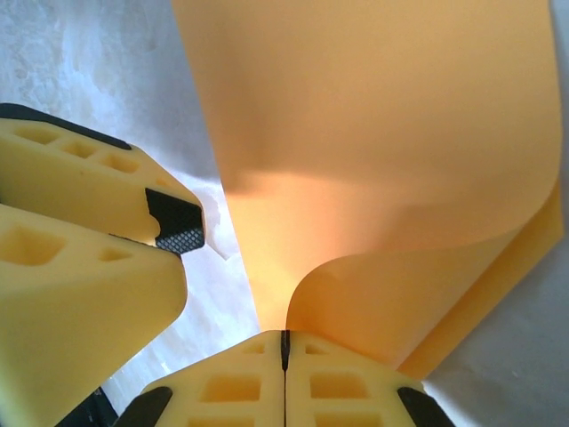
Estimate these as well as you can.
| the point at (292, 344) to the point at (486, 67) dist (inches) | 3 |
| the point at (437, 227) depth (inches) | 3 |
| nearer of the point at (307, 397) and the point at (204, 200) | point at (307, 397) |
| the point at (292, 344) range from camera (inches) | 3 |
| the point at (16, 178) camera range (inches) | 4 |
| the point at (49, 143) observed depth (inches) | 4 |
